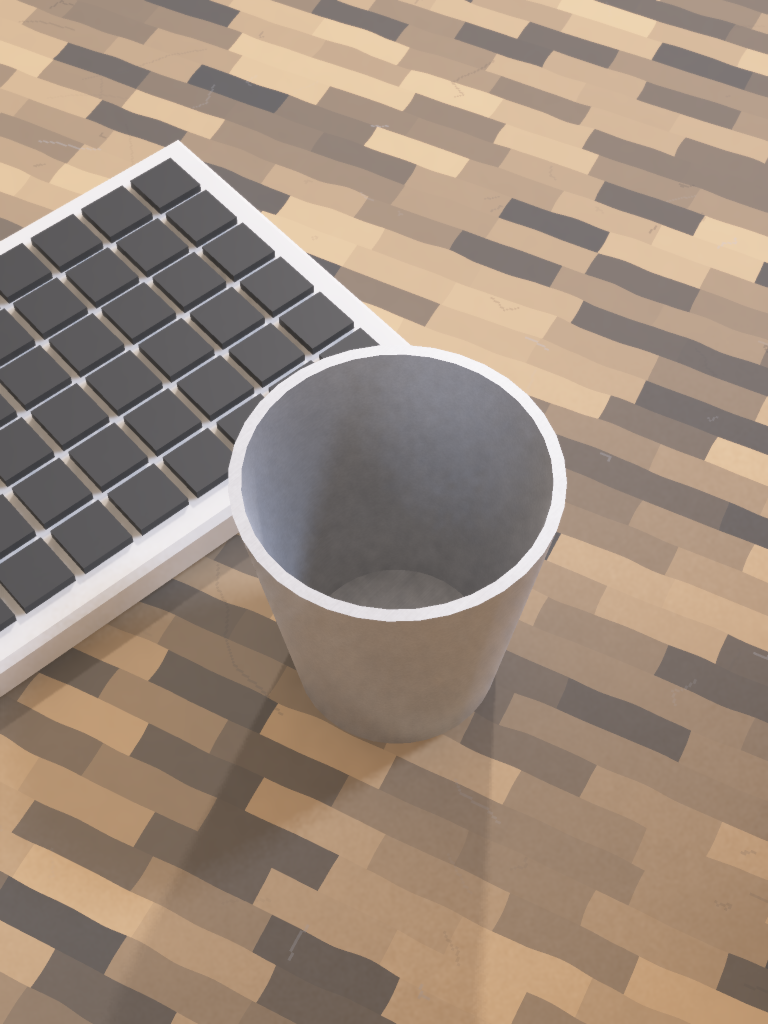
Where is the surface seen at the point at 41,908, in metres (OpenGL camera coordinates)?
(-0.085, -0.098, -0.402)

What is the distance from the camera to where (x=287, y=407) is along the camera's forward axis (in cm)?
39.0

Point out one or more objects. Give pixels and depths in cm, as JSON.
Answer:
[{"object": "cup", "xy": [397, 529], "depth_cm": 44.0}]

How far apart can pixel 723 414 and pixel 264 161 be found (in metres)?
0.18

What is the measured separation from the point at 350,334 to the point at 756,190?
0.506 ft

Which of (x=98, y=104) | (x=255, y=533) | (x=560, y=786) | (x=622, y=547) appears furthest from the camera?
(x=98, y=104)

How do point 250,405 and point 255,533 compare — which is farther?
point 250,405

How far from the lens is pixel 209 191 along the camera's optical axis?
521 mm

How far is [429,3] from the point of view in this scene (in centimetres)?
59.4

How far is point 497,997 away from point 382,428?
0.14m

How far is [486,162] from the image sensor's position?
1.796ft

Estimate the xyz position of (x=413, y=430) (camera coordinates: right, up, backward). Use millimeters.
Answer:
(7, 21, -412)

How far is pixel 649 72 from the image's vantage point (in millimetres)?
572

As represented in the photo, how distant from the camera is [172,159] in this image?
1.722 ft

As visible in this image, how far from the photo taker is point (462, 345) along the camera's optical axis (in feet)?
1.65

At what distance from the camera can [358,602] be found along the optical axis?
1.464 ft

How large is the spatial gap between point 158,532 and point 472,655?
109 millimetres

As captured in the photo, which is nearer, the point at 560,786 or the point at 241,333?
the point at 560,786
